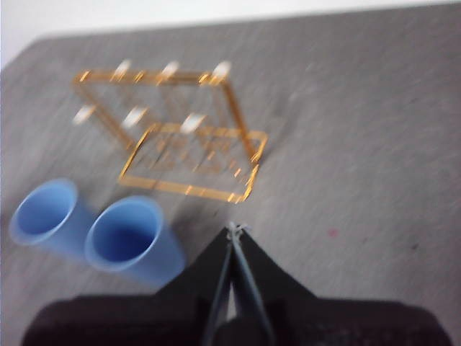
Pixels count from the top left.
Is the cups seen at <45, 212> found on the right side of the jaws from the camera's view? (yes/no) no
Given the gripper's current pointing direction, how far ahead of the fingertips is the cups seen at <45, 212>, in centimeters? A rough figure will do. 27 cm from the fingertips.
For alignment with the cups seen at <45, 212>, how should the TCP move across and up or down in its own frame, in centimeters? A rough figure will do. You'd move 25 cm to the left and 14 cm down.
